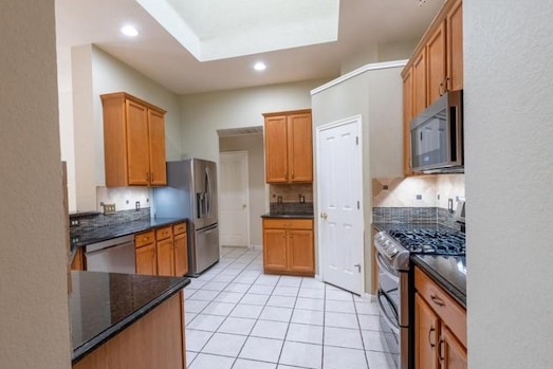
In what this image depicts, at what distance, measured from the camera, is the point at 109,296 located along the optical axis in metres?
1.10

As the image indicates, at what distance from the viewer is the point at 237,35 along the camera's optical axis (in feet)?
12.7

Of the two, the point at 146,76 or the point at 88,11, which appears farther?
the point at 146,76

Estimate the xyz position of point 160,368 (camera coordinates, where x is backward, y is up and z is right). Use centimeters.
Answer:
(-113, -75, -48)

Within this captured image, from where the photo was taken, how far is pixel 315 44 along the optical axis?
12.1 ft

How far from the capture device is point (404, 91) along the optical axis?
10.5 ft

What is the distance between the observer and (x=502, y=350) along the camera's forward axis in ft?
2.60

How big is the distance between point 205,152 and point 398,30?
11.0ft

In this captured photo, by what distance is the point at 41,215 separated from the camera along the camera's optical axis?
51 centimetres

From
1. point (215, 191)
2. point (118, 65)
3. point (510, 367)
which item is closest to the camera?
point (510, 367)

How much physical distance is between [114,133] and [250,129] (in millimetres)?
2379

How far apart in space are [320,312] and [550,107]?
9.26 feet

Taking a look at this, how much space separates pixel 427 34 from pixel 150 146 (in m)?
3.36

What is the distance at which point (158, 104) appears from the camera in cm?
465

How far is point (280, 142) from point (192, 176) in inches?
55.0

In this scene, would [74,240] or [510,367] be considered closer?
[510,367]

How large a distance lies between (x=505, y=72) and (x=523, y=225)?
0.38 metres

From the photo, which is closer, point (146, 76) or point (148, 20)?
point (148, 20)

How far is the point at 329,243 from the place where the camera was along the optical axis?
3840mm

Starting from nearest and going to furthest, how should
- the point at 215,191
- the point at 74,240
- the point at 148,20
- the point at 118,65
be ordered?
the point at 74,240, the point at 148,20, the point at 118,65, the point at 215,191

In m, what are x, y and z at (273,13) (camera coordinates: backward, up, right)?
(-3.56, 2.03, -0.06)

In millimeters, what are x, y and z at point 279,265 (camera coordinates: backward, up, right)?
(-4265, -1201, 26)

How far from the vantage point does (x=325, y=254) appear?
3.91 meters
